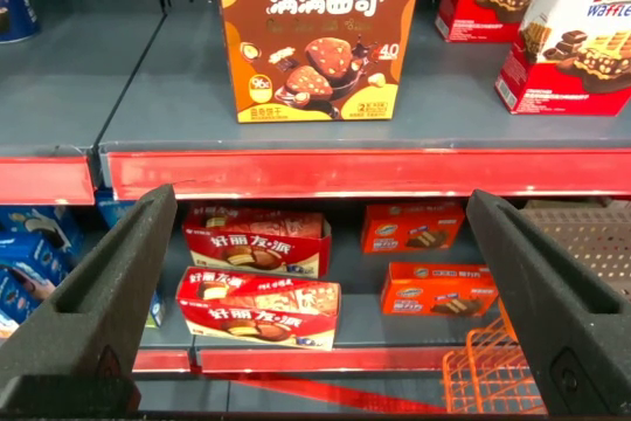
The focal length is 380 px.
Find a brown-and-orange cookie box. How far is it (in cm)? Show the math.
Position in the image: (243, 305)
Edge pixels: (177, 298), (336, 317)
Apparent size = √((336 - 177)² + (317 - 298)²) = 160 px
Actual size ≈ 21.8 cm
Depth = focal length · actual size / apparent size = 380 · 21.8 / 160 = 51.8 cm
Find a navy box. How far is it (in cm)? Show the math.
Position in the image: (16, 252)
Edge pixels: (12, 274), (37, 232)
Apparent size = √((37 - 12)² + (274 - 232)²) = 49 px
Actual size ≈ 6.8 cm
Depth = focal length · actual size / apparent size = 380 · 6.8 / 49 = 52.7 cm
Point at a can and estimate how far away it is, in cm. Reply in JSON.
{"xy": [1, 18], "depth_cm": 39.5}
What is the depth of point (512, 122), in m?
0.32
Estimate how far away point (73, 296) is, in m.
0.08
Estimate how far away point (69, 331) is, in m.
0.07
